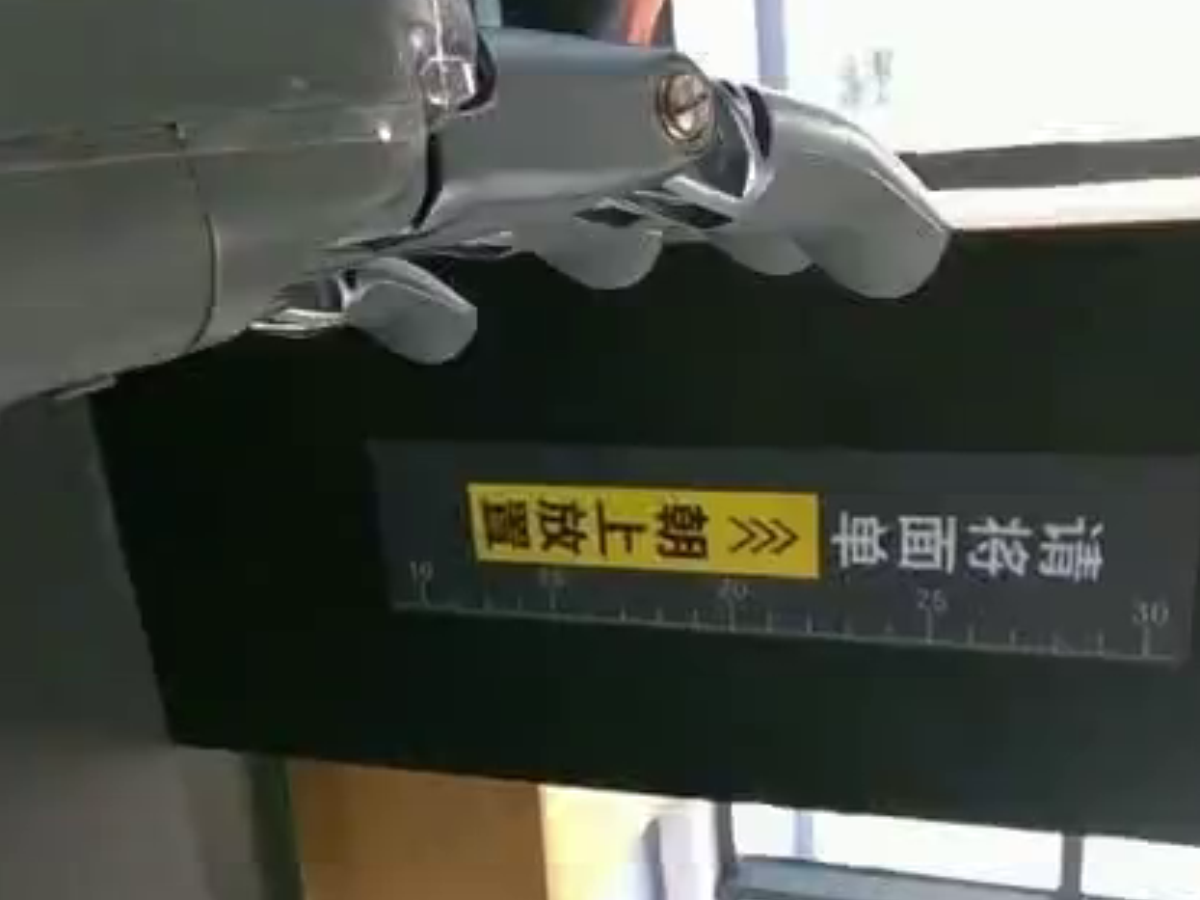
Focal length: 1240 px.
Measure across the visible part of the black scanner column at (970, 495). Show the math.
Actual span: about 12.3 cm
Edges: (970, 235), (970, 817)
Span in the image = 817 - 235 = 582 px
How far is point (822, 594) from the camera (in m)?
0.266
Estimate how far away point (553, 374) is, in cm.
27.0
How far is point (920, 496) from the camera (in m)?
0.251
